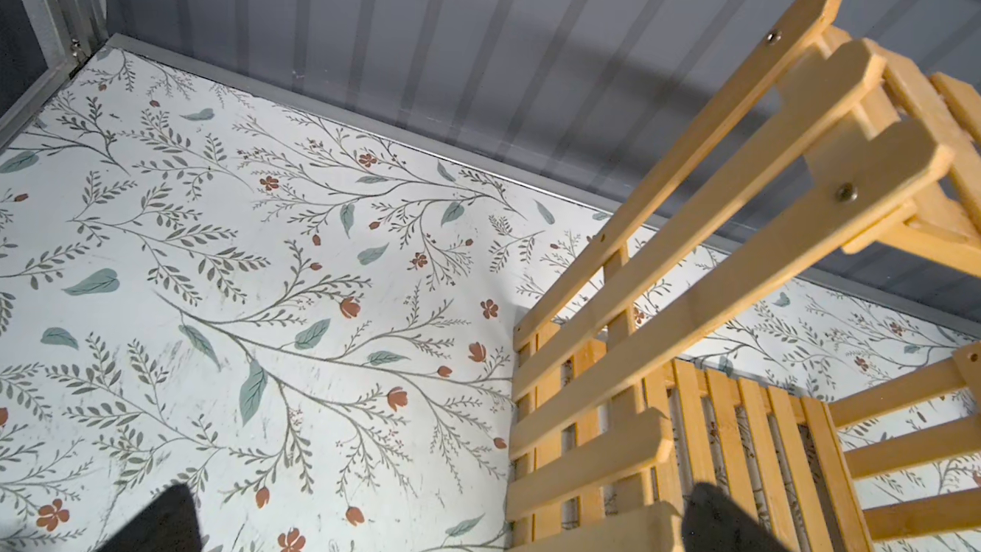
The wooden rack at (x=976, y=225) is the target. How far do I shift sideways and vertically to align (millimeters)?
right: 168 millimetres, then up: 19 millimetres
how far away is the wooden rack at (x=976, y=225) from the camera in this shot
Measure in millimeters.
about 154 millimetres
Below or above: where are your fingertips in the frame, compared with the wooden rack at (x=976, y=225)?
below
